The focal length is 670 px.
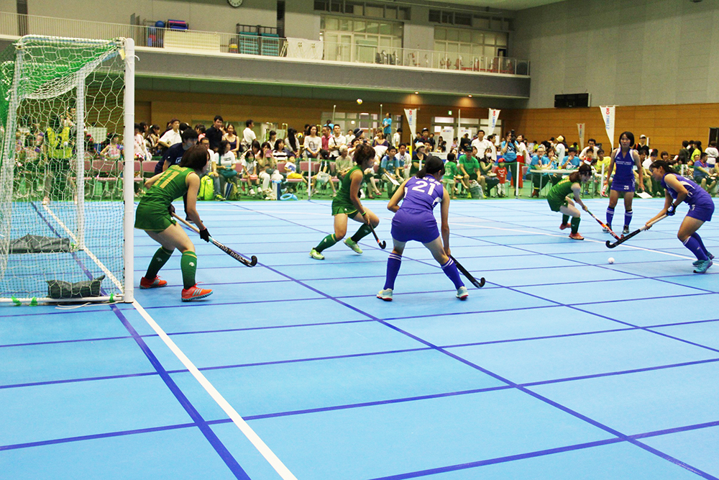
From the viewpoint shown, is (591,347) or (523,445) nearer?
(523,445)

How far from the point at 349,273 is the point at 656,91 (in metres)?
29.9

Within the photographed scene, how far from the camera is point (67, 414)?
153 inches

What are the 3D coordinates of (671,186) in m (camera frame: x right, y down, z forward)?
(4.20, -0.73, 9.09)

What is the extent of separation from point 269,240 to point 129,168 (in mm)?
4822

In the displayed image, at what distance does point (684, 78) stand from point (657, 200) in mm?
12874

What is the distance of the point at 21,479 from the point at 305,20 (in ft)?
110

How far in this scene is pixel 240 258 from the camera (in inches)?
285

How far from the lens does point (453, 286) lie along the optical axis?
7.76 m

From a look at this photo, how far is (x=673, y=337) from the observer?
19.0ft

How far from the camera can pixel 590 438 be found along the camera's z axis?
3.73m

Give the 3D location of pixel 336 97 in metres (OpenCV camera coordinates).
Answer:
(-1.23, -7.52, 35.62)

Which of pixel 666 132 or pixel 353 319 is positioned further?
pixel 666 132

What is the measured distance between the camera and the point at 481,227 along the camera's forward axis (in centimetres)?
1334

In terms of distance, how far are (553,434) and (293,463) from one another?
1.48 m

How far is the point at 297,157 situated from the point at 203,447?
17.7m

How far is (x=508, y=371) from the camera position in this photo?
4.83 meters

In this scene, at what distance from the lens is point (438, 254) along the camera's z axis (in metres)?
6.74

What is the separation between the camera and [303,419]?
392 centimetres

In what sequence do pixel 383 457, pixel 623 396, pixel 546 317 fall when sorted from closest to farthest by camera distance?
pixel 383 457 → pixel 623 396 → pixel 546 317

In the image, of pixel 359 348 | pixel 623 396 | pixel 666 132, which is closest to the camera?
pixel 623 396

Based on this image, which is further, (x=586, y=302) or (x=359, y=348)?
(x=586, y=302)

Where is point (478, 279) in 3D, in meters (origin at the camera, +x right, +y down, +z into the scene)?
(1.44, 0.48, 8.15)
